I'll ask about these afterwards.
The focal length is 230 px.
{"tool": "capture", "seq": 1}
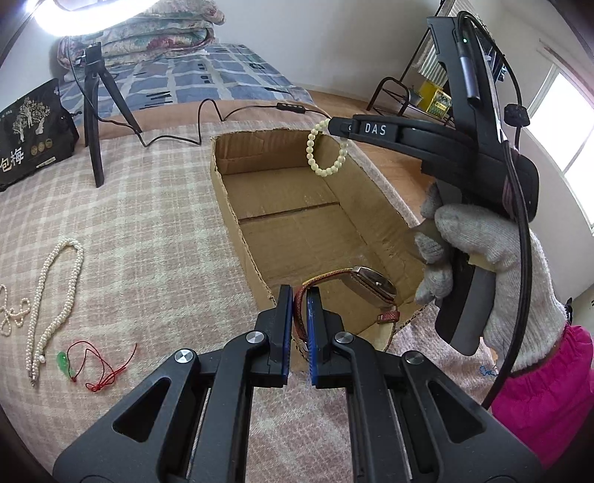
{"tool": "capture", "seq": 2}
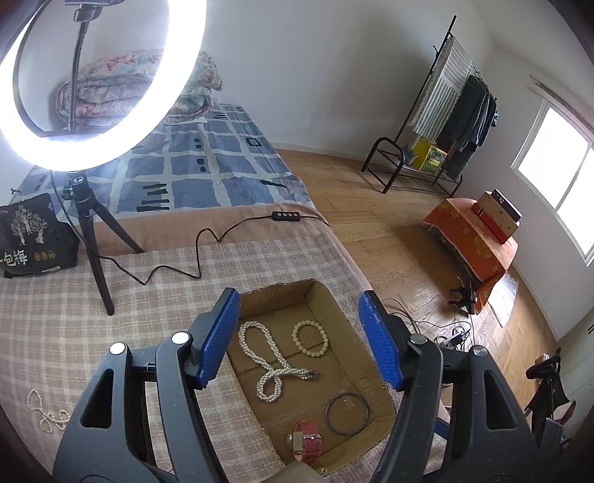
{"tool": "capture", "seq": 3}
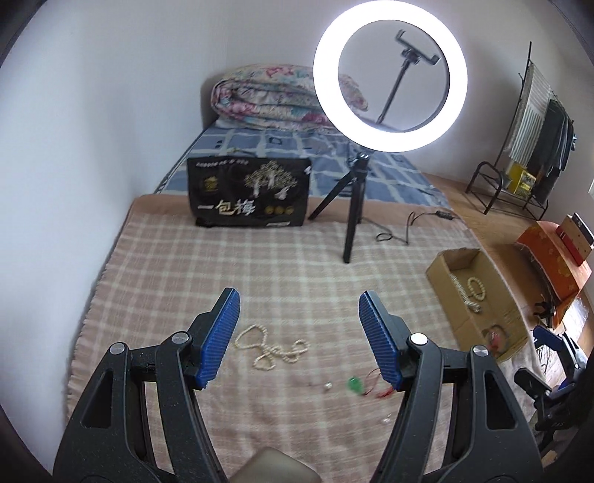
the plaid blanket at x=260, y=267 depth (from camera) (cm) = 39.1
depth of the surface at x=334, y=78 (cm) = 25.8
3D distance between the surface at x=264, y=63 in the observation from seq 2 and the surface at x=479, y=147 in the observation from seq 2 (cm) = 259.2
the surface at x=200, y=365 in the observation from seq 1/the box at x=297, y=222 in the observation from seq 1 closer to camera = surface at x=200, y=365 in the observation from seq 1
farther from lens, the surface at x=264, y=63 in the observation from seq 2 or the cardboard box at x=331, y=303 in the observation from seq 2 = surface at x=264, y=63 in the observation from seq 2
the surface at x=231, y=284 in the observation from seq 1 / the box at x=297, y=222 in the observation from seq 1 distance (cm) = 10.7
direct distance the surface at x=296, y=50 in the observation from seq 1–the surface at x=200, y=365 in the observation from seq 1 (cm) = 177.5
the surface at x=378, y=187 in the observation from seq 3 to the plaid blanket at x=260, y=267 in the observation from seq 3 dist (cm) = 50.6
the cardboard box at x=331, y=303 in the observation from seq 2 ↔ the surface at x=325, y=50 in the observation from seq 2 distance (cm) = 159.4
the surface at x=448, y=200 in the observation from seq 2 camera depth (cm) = 132.3
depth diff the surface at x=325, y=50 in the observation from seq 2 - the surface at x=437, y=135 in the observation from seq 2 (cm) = -46.4
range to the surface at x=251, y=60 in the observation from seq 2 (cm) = 108.1
